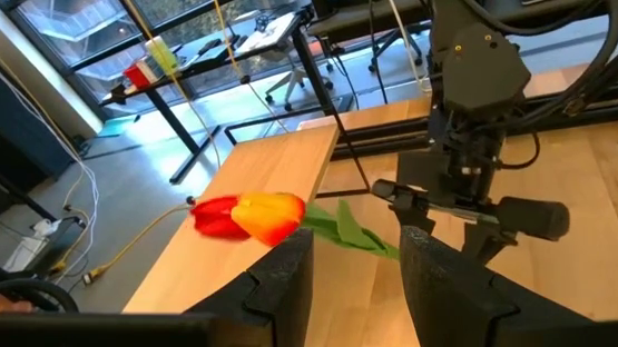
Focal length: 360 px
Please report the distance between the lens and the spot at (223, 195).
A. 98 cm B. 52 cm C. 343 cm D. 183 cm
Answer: B
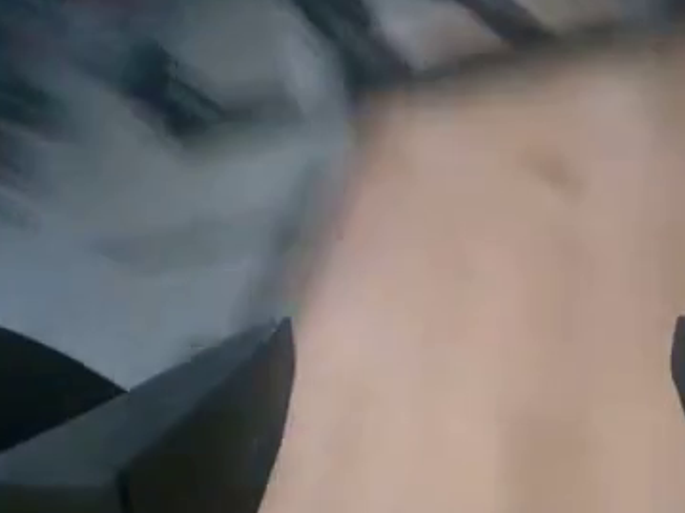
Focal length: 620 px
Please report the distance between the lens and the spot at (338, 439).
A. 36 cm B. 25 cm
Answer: A
